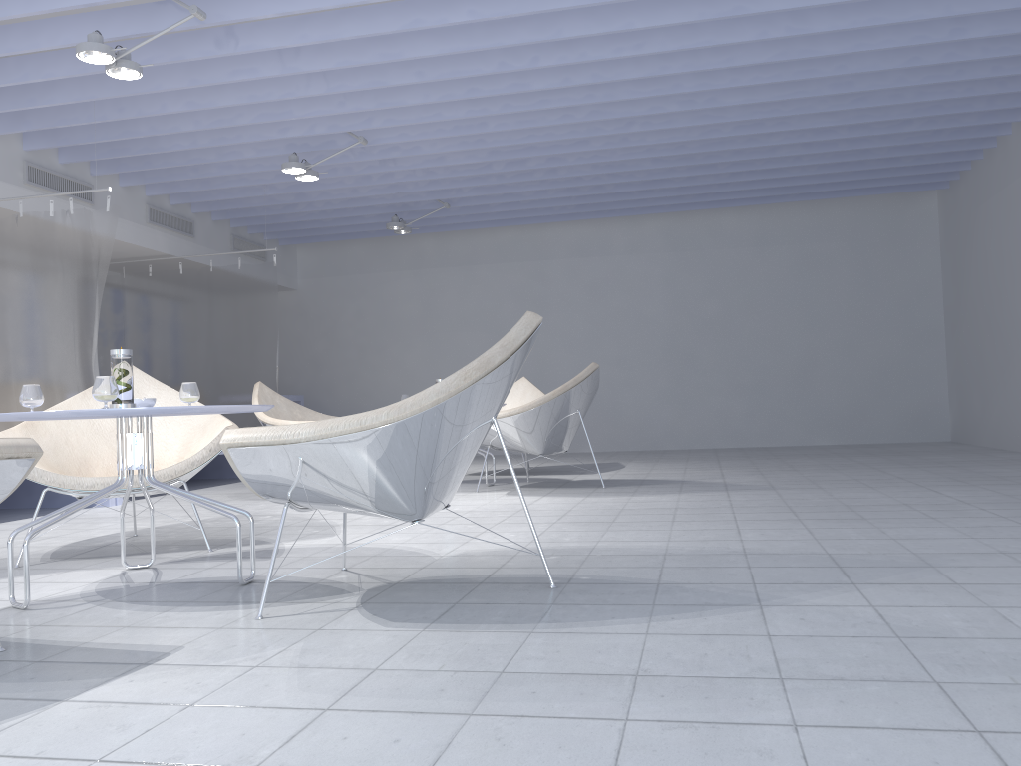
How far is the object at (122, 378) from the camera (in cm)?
269.4
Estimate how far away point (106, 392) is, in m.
2.401
